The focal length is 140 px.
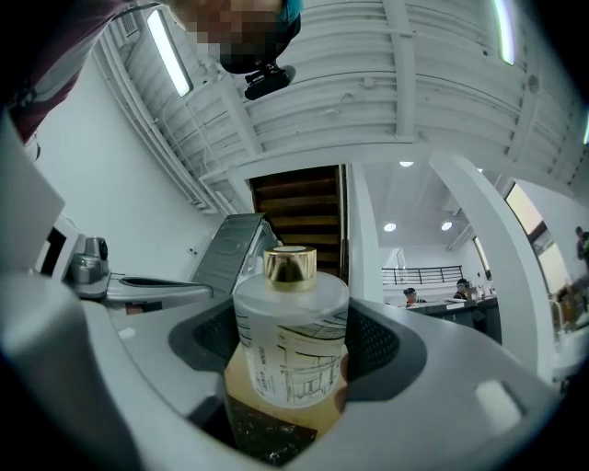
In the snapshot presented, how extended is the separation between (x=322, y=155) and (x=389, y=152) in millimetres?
669

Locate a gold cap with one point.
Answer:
(290, 266)

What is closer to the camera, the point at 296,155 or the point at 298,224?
the point at 296,155

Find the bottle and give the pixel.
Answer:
(292, 323)

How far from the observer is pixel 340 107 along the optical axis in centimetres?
107.0

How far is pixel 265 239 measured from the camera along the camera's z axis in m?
1.235

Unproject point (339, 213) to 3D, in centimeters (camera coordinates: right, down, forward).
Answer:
(53.9, -20.9, 166.7)

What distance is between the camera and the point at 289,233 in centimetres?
209.3

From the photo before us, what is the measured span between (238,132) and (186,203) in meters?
1.726

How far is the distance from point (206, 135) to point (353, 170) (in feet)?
6.385

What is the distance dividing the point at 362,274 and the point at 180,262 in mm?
2744

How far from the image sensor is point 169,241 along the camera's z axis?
1.872m

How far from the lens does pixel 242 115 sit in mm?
1203

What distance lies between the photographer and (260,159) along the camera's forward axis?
4.846 feet

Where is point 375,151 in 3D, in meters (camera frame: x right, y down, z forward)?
(0.777, -0.767, 1.130)

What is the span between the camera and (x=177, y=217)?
200.5 centimetres

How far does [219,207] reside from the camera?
2312 mm

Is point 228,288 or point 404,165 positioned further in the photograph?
point 404,165

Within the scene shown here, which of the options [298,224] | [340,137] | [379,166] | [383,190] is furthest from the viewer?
[383,190]
